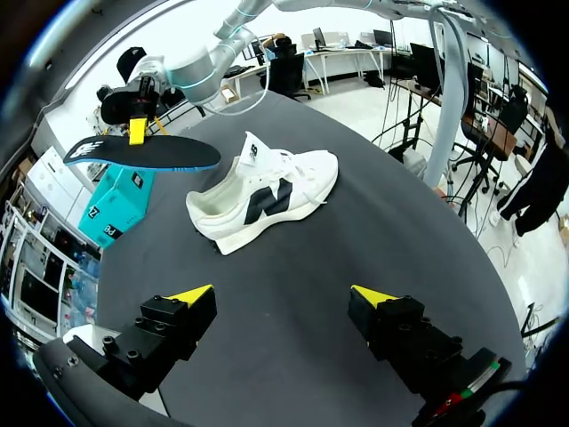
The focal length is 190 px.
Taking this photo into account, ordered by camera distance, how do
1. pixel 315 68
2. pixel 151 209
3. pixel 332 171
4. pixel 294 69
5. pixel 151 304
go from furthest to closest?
pixel 315 68, pixel 294 69, pixel 151 209, pixel 332 171, pixel 151 304

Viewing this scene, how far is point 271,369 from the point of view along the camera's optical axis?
7.89 inches

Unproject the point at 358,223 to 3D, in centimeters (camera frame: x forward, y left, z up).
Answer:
(30.0, -12.8, -0.9)

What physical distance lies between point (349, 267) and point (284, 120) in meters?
0.531

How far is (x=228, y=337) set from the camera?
241 mm

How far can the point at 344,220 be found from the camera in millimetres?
312

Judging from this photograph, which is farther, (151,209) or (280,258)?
(151,209)

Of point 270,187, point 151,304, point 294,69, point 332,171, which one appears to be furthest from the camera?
point 294,69

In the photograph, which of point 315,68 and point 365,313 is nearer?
point 365,313

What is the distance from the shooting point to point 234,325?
25.2cm

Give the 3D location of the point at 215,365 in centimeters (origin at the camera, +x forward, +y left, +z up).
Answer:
(21.5, 10.6, -23.2)

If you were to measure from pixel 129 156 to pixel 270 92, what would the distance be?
937 mm

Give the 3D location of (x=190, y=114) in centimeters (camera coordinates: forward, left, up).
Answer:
(262.5, 160.9, 181.0)

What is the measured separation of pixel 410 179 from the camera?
12.72 inches

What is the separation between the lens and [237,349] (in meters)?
0.228

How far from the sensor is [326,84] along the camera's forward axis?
2531mm

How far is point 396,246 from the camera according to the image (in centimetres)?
25.8

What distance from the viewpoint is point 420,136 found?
1456 mm

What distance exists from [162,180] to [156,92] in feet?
1.499

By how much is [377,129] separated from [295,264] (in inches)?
78.45

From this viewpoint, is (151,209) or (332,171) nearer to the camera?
(332,171)

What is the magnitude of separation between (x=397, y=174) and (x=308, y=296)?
0.302m

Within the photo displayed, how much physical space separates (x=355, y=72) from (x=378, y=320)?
4.549m
